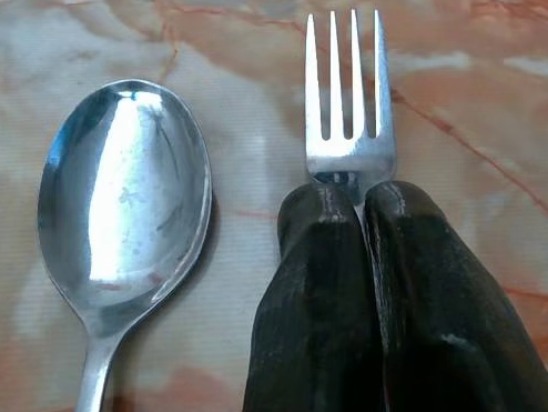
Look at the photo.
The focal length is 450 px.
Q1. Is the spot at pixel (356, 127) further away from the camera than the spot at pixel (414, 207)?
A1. Yes.

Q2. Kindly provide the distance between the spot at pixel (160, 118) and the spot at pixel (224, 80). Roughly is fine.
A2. About 30 millimetres.

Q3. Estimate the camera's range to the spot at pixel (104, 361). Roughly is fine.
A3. About 90 millimetres.

